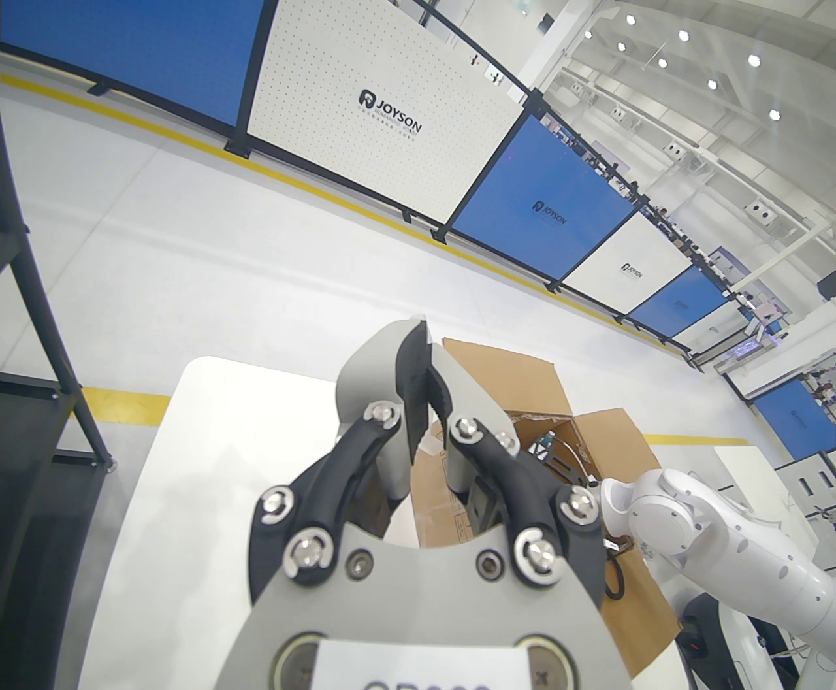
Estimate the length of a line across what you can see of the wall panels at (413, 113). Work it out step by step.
True size ≈ 142.5 cm
Opposite edges: (266, 44), (494, 151)
Size in pixels = √((494 − 266)² + (151 − 44)²) = 252 px
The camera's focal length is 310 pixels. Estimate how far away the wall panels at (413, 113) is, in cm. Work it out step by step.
Depth = focal length × true size ÷ size in pixels = 310 × 142.5 ÷ 252 = 175.3 cm
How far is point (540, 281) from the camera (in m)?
3.082
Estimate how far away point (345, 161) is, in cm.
200.3
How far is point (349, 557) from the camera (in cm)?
6.1
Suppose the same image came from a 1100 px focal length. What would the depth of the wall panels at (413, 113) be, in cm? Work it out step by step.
Depth = focal length × true size ÷ size in pixels = 1100 × 142.5 ÷ 252 = 622.0 cm
